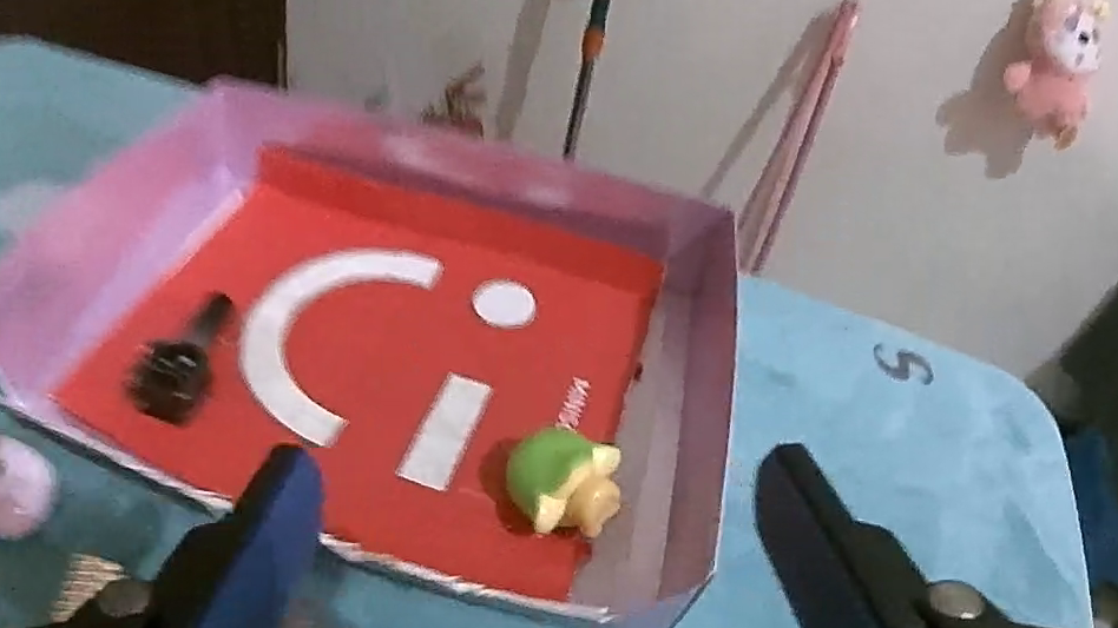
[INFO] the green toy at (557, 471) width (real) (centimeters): 4.3
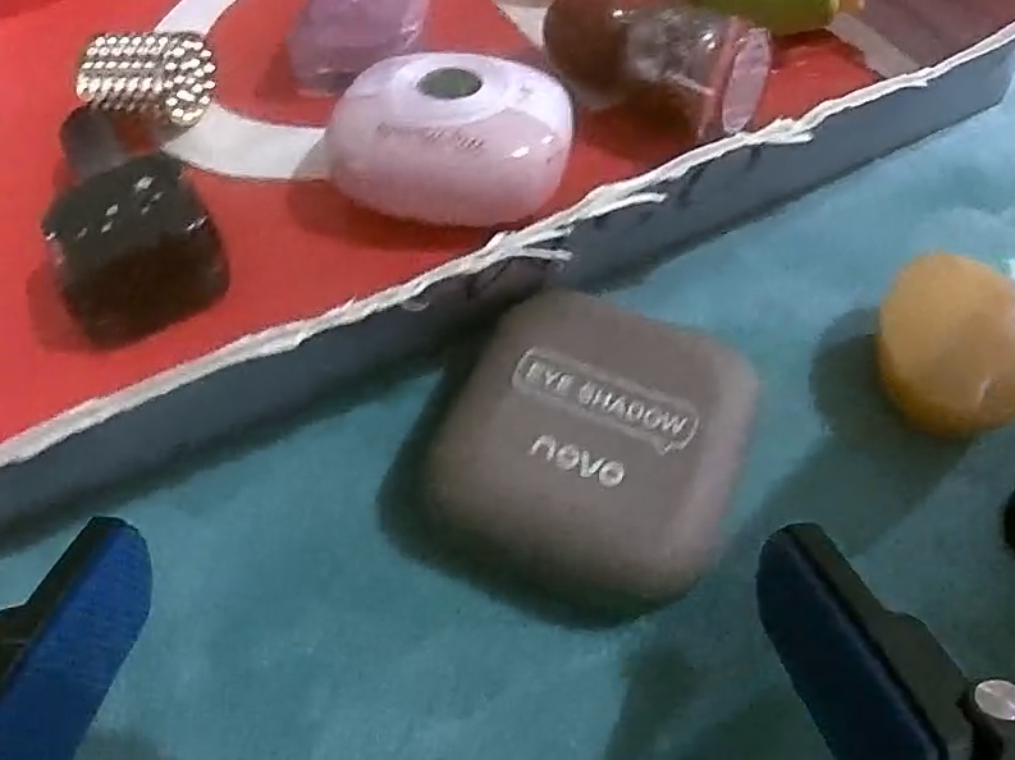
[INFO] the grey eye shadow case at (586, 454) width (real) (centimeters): 4.6
